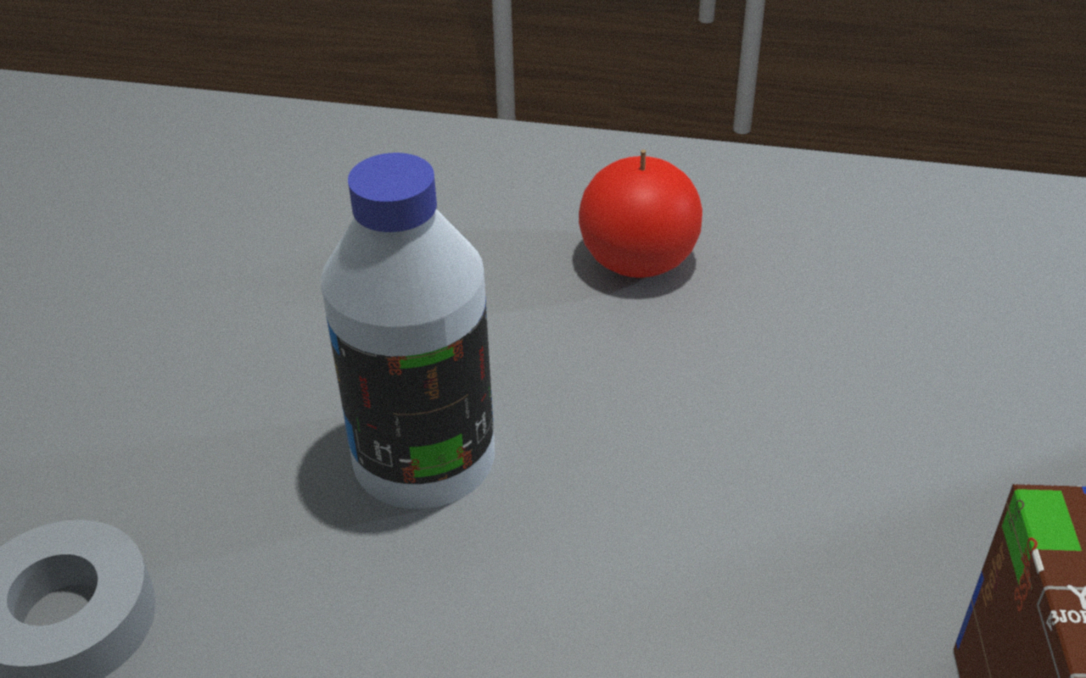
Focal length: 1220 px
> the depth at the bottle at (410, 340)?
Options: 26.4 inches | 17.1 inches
17.1 inches
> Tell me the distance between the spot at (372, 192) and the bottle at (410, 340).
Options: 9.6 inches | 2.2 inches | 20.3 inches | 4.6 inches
2.2 inches
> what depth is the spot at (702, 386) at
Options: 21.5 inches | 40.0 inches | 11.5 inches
21.5 inches
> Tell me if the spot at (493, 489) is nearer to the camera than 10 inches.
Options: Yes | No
No
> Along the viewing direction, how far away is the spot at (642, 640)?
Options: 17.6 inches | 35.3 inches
17.6 inches
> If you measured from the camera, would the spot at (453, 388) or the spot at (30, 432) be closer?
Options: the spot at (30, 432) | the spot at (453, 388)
the spot at (453, 388)
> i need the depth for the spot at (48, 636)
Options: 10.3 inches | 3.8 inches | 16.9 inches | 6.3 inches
16.9 inches
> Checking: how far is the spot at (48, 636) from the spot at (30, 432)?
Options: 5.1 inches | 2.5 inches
5.1 inches
